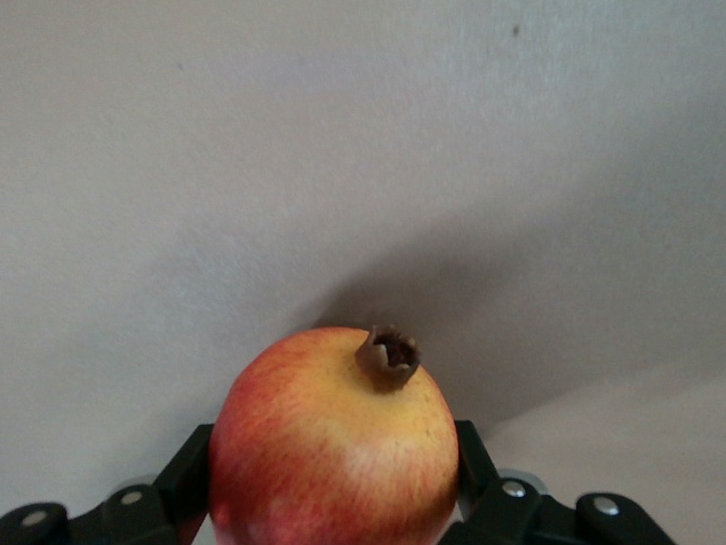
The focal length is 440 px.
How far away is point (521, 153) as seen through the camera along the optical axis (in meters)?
0.143

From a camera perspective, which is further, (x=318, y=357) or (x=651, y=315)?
(x=651, y=315)

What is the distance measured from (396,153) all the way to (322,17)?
0.049 meters

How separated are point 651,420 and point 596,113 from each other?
11.0 centimetres

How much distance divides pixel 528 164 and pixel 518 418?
9.3cm

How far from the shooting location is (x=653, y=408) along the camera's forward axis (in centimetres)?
15.7

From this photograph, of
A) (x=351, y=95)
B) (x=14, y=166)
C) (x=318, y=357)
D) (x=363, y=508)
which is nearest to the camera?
(x=363, y=508)

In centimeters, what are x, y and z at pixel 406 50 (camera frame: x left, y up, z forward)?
(-1.4, 7.1, 14.1)

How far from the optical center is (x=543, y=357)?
0.520 ft

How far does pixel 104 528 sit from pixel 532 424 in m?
0.139

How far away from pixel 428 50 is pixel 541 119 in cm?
4.2

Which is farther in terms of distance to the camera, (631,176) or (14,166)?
(14,166)

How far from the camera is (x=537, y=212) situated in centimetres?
14.7

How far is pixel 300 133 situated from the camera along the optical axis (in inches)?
5.97

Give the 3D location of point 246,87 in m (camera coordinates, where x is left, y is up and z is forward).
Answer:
(0.040, 0.063, 0.150)

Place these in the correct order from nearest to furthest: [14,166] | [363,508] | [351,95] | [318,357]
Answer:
[363,508] → [318,357] → [351,95] → [14,166]

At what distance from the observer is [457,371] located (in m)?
0.164

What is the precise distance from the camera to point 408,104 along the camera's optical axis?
0.145 metres

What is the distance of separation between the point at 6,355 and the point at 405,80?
0.662 ft

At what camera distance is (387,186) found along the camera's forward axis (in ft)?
0.498

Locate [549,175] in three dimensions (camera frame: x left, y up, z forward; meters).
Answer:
(-0.061, 0.032, 0.144)

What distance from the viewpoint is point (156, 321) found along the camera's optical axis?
17.7cm

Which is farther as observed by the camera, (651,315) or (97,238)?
(97,238)
